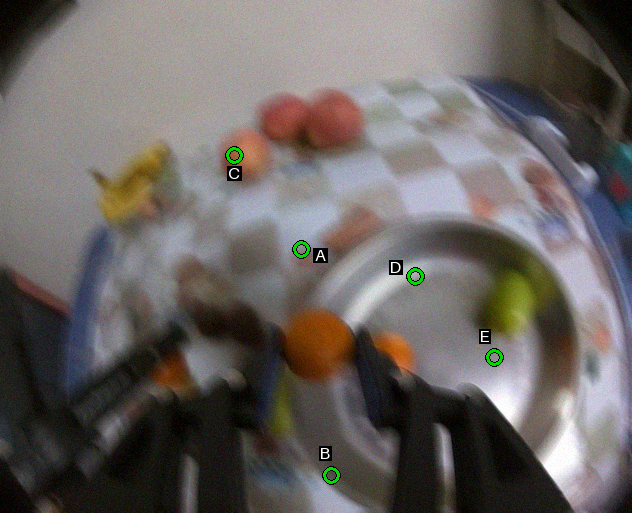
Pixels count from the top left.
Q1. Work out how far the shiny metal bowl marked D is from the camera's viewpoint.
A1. 7.3 inches

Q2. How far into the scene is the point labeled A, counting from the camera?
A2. 9.0 inches

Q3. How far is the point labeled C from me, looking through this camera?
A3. 10.5 inches

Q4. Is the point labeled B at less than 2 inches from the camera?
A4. no

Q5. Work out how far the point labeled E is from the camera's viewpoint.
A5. 5.5 inches

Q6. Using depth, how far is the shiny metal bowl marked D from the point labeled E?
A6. 3.8 inches

